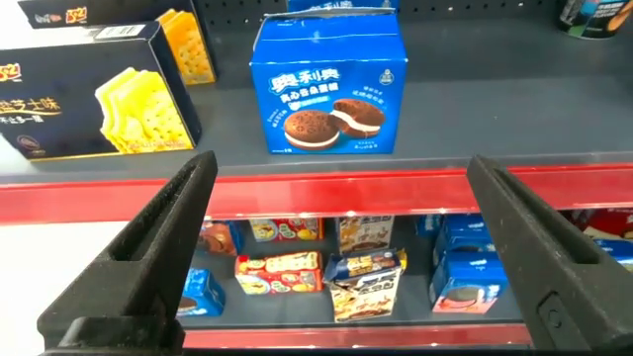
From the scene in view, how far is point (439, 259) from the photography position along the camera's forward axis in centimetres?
61.3

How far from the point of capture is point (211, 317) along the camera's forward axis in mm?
626

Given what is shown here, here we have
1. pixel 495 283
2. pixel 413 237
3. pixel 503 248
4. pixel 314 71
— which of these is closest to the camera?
pixel 503 248

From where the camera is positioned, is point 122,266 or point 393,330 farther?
point 393,330

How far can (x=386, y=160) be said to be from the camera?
28.5cm

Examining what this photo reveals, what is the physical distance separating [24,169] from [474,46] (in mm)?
507

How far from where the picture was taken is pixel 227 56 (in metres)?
0.43

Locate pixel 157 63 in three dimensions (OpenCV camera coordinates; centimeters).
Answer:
(-12.4, -9.3, 25.2)

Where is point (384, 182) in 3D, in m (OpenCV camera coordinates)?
(0.059, 0.000, 0.282)

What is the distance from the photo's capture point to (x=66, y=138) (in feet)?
0.97

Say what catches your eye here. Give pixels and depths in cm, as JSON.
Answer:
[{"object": "blue cookie box", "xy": [329, 84], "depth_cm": 24.7}]

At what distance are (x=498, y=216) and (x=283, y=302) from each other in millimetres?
588

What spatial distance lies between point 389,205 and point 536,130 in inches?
6.16

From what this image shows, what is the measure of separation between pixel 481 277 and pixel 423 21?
15.67 inches

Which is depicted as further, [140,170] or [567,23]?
[567,23]

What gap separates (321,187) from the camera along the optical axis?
28.6 cm

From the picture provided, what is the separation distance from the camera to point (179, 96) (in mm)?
286

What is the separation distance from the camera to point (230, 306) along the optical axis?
0.64 m
